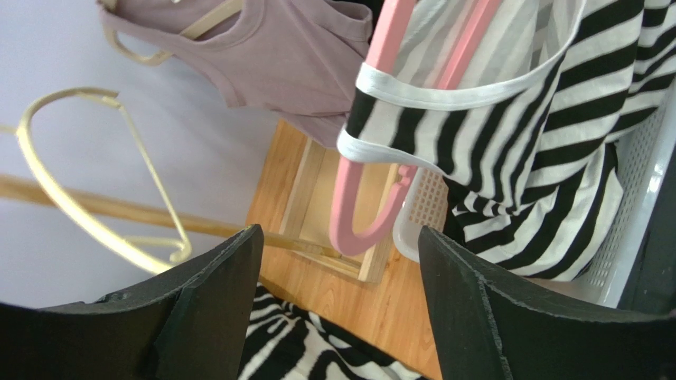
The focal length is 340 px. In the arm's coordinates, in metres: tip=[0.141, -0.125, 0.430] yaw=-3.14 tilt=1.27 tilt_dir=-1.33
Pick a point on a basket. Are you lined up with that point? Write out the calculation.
Basket: at (646, 145)
Spot straight below the gripper: (530, 284)
Offset right in the image ≈ 0.147 m
Offset up in the image ≈ 0.140 m
Image right, in the arm's axes = (cos(yaw), sin(yaw)) = (cos(-3.14), sin(-3.14)) = (-1.000, -0.002)
Image up, in the arm's axes = (-sin(yaw), cos(yaw)) = (0.002, -1.000)
Move = offset right · image right + offset up · image up = 0.147 · (-1.000, -0.002) + 0.140 · (0.002, -1.000) = (-0.147, -0.140) m
Target = tip + move = (0.141, -0.125) + (-0.147, -0.140) = (-0.006, -0.265) m
Length of the move = √((-0.147)² + (-0.140)²) = 0.203 m
Lined up (within 0.02 m)? 0.203 ≥ 0.02, so no
